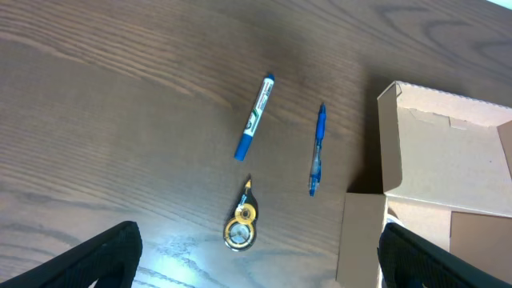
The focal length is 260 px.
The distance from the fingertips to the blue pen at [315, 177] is 31.3 cm.
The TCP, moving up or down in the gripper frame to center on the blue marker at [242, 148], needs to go 10.0 cm down.
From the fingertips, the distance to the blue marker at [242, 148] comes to 28.6 cm.
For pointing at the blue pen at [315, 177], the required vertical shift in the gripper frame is down.
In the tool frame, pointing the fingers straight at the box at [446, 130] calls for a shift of 25.0 cm to the right and 6.1 cm down.
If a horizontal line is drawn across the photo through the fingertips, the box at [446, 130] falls above it.
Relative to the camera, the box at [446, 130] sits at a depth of 34.0 cm.
